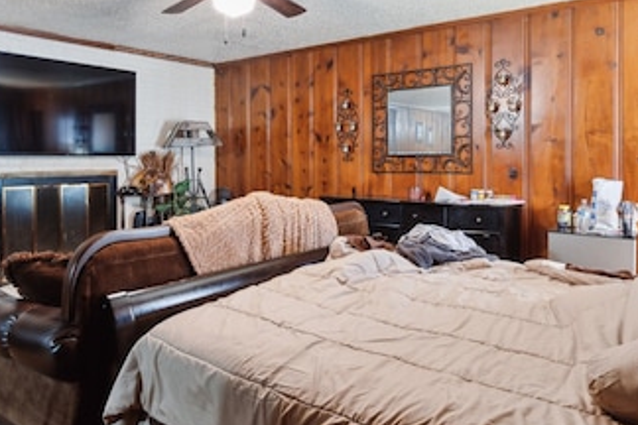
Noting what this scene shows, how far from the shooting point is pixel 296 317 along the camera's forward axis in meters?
1.72

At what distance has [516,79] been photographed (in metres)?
4.17

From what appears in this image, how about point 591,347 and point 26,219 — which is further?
point 26,219

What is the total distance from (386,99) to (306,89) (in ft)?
3.06

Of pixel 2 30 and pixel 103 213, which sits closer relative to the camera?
pixel 2 30

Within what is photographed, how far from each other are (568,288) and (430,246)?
721mm

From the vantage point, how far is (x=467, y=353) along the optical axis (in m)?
1.47

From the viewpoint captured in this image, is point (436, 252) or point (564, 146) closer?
point (436, 252)

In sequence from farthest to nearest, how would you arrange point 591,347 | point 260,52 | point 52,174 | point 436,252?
point 260,52 → point 52,174 → point 436,252 → point 591,347

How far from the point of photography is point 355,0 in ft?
11.9

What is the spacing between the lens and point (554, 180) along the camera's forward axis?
13.6 ft

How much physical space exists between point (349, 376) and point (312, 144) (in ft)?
13.5

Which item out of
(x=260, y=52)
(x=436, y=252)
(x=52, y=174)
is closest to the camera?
(x=436, y=252)

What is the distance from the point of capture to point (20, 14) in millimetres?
3620

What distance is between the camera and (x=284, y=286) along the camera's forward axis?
2.06 m

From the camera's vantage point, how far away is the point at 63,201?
14.6 ft

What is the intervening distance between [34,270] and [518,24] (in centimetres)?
389

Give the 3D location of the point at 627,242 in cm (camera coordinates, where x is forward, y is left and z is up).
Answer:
(366, -200, -17)

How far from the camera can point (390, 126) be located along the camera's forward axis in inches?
188

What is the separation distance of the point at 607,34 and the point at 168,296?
3669 millimetres

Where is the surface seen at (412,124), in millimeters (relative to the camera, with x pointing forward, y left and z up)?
(4665, -812, 827)

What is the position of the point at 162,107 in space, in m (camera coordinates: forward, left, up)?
(5.39, 1.80, 1.20)

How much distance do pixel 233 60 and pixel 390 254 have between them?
4005 millimetres
